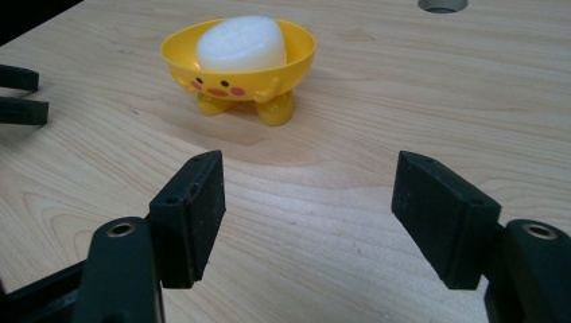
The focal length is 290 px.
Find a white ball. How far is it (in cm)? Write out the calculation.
Location: (240, 46)
Edges: (197, 48), (283, 40)
Size in the image = √((283 − 197)² + (48 − 40)²) = 86 px
Real size ≈ 6.1 cm
Depth = focal length × real size / size in the image = 290 × 6.1 / 86 = 20.6 cm
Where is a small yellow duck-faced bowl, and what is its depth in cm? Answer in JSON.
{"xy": [264, 86], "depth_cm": 20.0}
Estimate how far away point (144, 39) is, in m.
0.37
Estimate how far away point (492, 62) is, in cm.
24.6
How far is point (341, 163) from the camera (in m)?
0.20
